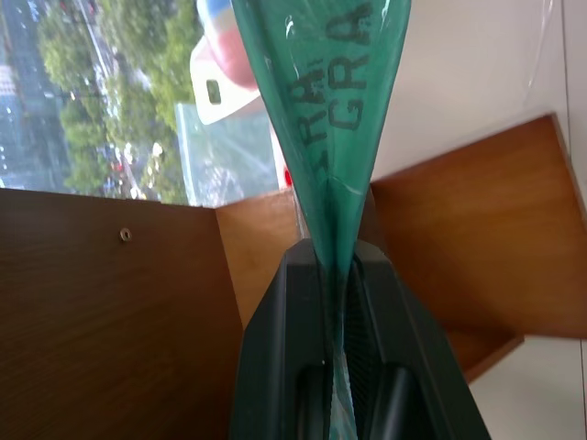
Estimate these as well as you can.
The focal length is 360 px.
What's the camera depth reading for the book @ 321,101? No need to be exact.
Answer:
3 inches.
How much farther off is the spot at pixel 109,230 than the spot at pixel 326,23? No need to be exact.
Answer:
5 inches.
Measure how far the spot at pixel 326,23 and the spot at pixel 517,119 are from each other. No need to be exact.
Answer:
9 inches.
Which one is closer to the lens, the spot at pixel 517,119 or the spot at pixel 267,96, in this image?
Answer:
The spot at pixel 267,96.
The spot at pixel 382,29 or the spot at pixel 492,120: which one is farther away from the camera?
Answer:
The spot at pixel 492,120.
